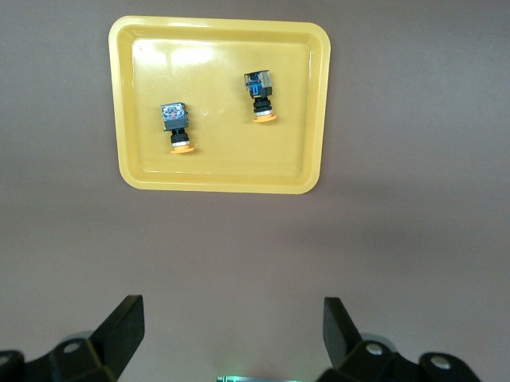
Need to align with the tray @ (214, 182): what's my horizontal and vertical correction? I need it in cm. Digits only. Count left and up as positive.
(+5.7, +3.4)
How far forward until the jaws are level with the tray? I need it in cm. Digits only.
36.8
